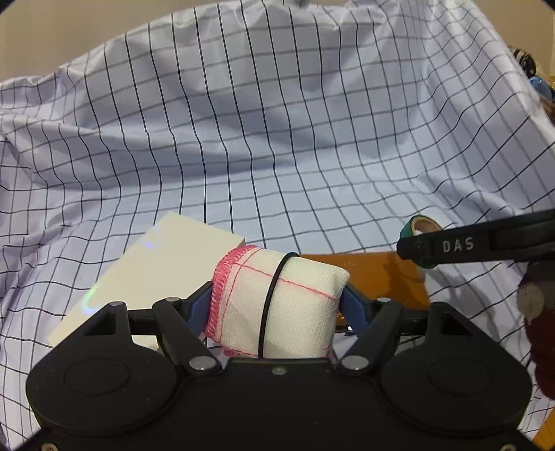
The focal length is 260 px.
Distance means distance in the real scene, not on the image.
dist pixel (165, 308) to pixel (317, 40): 15.3 inches
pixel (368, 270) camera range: 9.1 inches
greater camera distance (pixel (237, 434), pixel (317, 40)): pixel (317, 40)
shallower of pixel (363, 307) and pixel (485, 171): pixel (363, 307)
